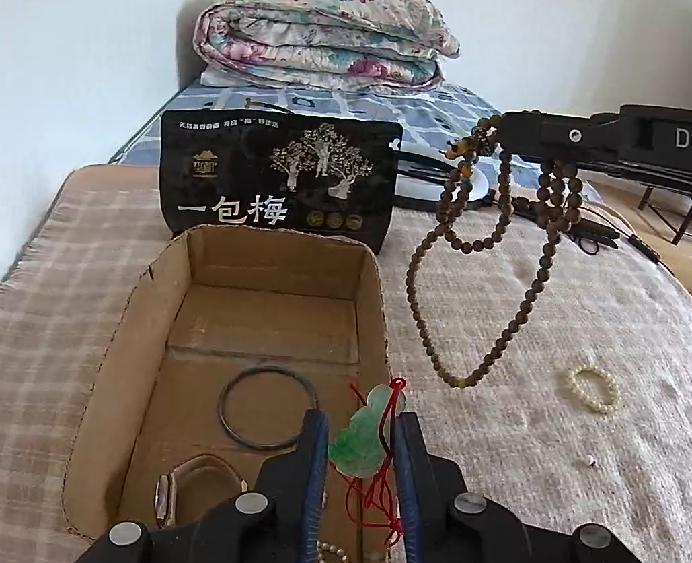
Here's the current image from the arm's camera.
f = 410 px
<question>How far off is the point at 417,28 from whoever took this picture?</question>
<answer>The camera is 96.0 cm from the point at 417,28.</answer>
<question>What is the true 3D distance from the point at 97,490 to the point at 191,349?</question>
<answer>That's roughly 13.9 cm.</answer>
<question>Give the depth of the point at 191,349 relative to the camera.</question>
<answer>It's 30.3 cm away.</answer>
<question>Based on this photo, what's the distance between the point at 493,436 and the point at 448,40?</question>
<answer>Looks like 109.0 cm.</answer>
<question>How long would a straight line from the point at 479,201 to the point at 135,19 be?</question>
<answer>The distance is about 71.6 cm.</answer>
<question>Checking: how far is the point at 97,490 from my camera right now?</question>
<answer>Estimated at 18.0 cm.</answer>
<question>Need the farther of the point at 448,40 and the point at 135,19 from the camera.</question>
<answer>The point at 448,40, by depth.</answer>
